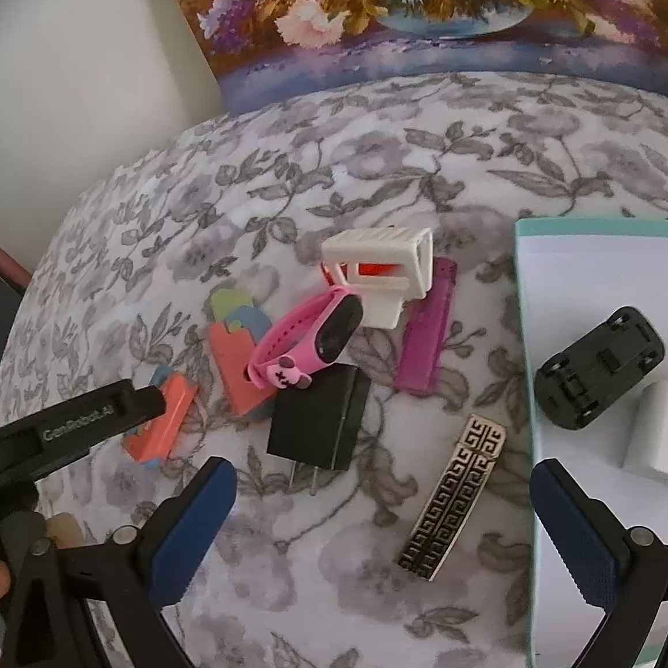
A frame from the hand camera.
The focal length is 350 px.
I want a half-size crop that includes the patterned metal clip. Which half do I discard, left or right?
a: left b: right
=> a
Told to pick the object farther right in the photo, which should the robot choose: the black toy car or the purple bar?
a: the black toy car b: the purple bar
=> a
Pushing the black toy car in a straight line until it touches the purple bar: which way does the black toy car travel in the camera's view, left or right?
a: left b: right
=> a
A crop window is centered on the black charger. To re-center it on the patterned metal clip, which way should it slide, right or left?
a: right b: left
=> a
